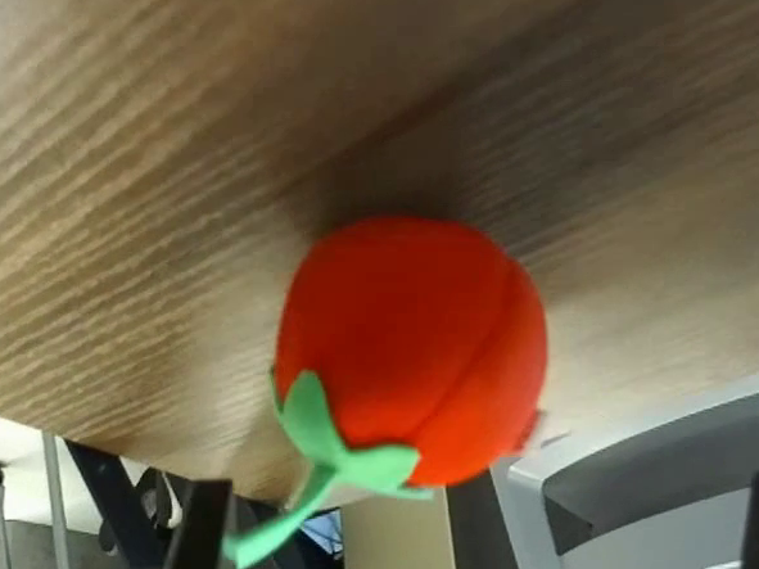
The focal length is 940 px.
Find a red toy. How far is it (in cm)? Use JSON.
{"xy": [412, 330], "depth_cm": 15.8}
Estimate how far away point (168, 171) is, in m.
0.162
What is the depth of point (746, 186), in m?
0.175
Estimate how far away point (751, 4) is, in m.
0.136
